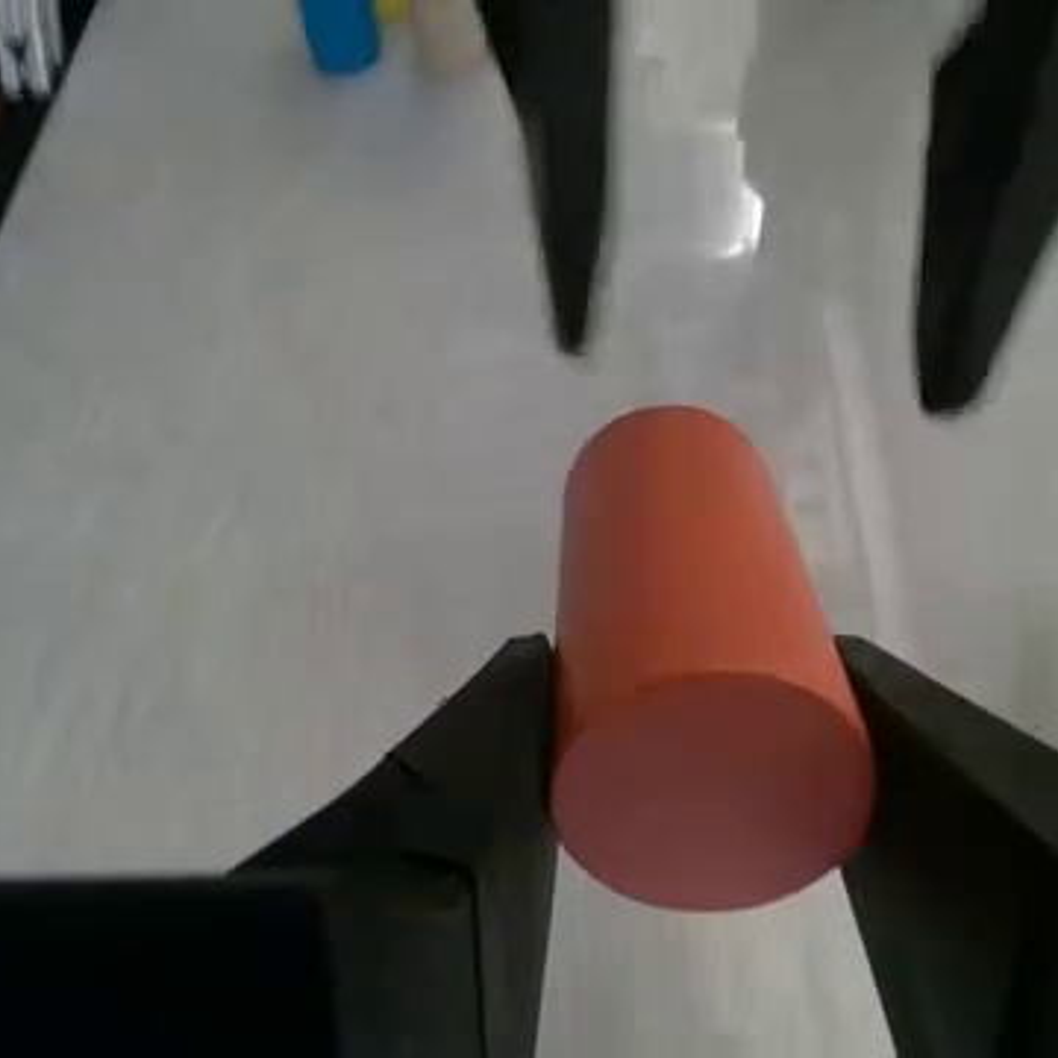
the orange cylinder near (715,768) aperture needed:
2.6cm
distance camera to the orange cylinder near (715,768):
8.2cm
